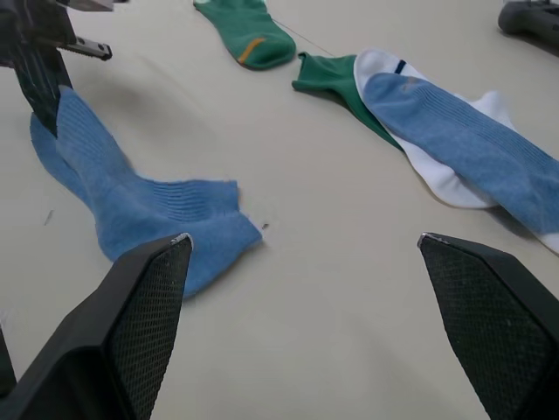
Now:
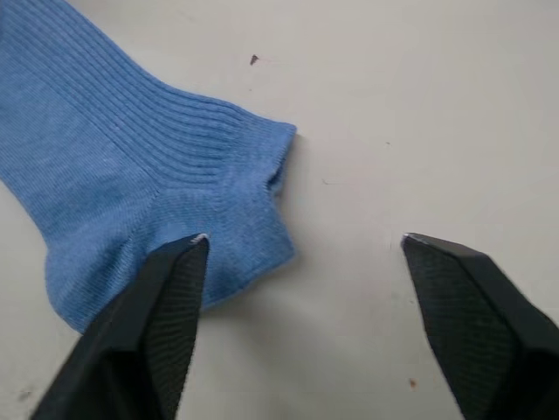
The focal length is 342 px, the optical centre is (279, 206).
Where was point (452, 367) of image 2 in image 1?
on the gripper
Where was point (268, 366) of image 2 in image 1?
out of view
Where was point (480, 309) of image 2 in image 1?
on the gripper
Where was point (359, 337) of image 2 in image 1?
out of view
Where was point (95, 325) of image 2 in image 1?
on the gripper
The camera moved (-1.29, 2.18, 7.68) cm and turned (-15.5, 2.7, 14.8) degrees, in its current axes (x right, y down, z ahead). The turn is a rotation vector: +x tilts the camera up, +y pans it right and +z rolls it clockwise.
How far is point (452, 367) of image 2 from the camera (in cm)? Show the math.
Same point in image 1: it moves with the camera, so can't triangulate
Depth by eye: about 7.5 cm
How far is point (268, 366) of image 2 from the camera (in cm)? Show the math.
Same point in image 1: out of view, so can't triangulate
Depth by eye: about 10.7 cm
